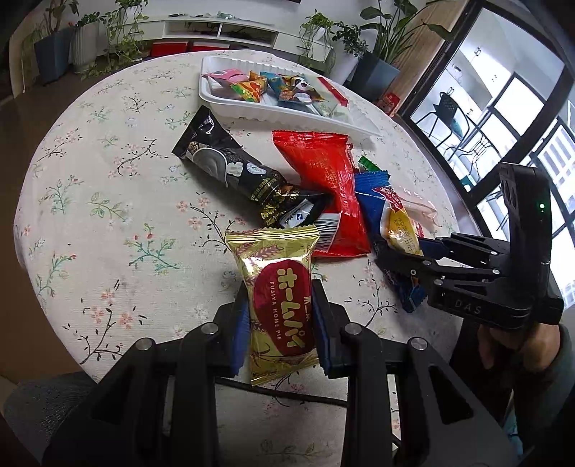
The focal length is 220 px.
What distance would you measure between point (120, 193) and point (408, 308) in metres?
0.266

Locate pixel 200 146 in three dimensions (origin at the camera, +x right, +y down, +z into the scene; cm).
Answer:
(-6.4, -6.7, 16.1)

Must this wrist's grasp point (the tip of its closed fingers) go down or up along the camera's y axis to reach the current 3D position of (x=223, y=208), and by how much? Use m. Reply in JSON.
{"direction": "up", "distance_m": 0.052}

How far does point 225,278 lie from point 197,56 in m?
0.483

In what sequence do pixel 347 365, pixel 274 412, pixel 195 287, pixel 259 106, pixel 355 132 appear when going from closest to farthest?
pixel 347 365 → pixel 274 412 → pixel 195 287 → pixel 259 106 → pixel 355 132

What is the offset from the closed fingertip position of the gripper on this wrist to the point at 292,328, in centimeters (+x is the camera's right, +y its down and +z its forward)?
(0.6, 1.2, -3.2)

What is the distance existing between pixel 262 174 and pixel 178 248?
0.079m

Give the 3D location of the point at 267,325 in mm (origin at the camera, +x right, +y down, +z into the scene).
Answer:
(-6, 45, 99)

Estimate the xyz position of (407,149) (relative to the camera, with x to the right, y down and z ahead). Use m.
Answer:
(0.268, -0.170, 0.393)

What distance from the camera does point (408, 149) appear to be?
398 millimetres

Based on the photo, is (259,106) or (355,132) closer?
(259,106)

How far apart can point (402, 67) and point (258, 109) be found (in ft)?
8.626

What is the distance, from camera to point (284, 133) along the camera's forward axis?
7.07 inches

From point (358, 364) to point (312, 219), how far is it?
112 mm

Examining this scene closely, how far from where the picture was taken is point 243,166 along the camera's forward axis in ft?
0.505

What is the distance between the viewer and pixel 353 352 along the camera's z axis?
6.8 cm

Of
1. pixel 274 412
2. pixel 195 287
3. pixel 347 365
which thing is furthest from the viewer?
pixel 195 287

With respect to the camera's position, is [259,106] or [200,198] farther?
[259,106]

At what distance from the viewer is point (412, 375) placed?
5.1cm

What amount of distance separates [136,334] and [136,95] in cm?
29.8

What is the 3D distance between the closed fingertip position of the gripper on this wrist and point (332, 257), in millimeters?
60

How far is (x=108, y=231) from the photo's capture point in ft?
0.417

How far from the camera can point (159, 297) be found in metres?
0.119

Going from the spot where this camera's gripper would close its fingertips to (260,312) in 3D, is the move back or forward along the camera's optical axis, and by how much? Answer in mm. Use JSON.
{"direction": "back", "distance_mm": 31}

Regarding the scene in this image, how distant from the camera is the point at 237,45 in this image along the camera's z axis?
1486 millimetres

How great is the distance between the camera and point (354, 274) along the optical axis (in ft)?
0.572

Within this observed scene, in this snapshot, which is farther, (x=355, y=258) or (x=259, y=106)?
(x=259, y=106)
